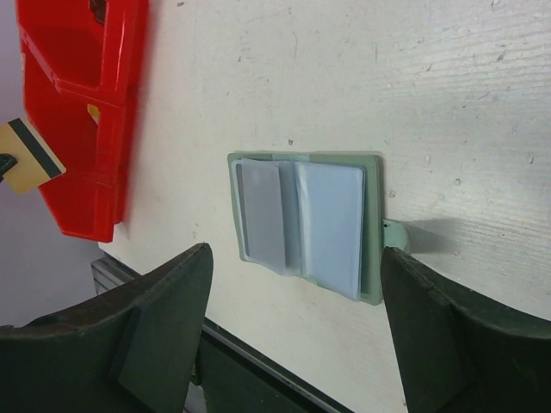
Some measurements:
Comparing point (284, 351) and point (405, 361), the more distant object is point (284, 351).
The distance of point (405, 361) from point (31, 317) is about 79.9 cm.
In this image, point (173, 249) is behind point (398, 28) by roughly 28.5 cm.
The camera's distance to point (131, 213) comes out to 57.0 cm.
From the viewpoint of this photo, point (31, 317) is 72.2 cm away.
From where the picture was taken, point (275, 63) is about 28.4 cm away.
